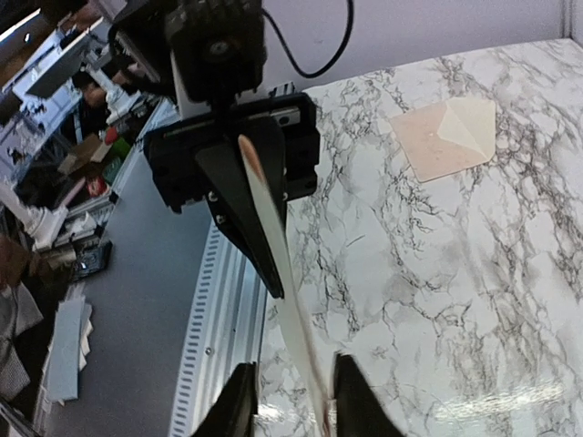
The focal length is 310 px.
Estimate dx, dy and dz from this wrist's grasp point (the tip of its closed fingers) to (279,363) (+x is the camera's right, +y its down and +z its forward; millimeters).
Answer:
(-7, 123, 254)

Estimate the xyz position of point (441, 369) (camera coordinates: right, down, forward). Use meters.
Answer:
(0.161, 0.156, 0.268)

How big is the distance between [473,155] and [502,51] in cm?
33.8

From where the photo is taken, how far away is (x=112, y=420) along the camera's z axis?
0.386 metres

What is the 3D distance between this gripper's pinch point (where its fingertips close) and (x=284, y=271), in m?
0.051

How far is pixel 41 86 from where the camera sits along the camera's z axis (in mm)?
706

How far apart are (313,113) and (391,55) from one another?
589 mm

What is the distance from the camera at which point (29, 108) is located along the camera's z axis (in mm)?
2475

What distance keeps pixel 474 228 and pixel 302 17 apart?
0.536m

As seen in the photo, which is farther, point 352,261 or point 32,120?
point 32,120

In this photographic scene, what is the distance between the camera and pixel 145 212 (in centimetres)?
67.1

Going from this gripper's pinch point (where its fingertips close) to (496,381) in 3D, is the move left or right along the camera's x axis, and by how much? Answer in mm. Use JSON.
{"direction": "right", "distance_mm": 211}

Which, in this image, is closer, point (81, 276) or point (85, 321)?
point (85, 321)

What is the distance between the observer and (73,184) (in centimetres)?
260.3

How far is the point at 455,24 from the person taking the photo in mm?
536

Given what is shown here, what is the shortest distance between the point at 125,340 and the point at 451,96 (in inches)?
28.34

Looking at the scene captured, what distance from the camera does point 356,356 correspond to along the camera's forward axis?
0.315 metres

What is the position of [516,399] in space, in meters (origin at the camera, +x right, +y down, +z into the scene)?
(0.228, 0.179, 0.212)

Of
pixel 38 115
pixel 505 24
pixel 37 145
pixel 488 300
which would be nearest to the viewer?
pixel 488 300

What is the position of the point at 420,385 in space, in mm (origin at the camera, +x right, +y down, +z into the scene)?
(139, 172, 268)

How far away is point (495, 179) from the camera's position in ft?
1.171

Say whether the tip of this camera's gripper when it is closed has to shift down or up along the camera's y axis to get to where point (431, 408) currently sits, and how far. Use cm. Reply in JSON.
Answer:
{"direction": "down", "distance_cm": 13.9}

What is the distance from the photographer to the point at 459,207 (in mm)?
361

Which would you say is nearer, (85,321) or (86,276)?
(85,321)

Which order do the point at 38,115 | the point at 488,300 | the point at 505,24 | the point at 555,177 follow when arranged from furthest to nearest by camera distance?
the point at 38,115, the point at 505,24, the point at 555,177, the point at 488,300

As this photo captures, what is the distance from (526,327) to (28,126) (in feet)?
12.350

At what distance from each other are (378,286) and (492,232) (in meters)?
0.157
